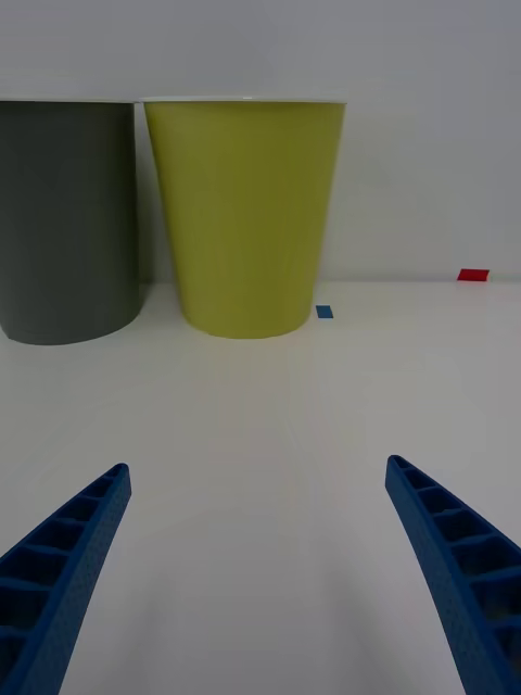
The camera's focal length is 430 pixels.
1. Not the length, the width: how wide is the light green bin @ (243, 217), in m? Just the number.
0.166
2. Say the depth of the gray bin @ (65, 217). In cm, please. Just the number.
38.5
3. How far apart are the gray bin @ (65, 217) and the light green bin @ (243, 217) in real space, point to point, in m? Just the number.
0.162
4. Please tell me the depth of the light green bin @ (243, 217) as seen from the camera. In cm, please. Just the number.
39.1
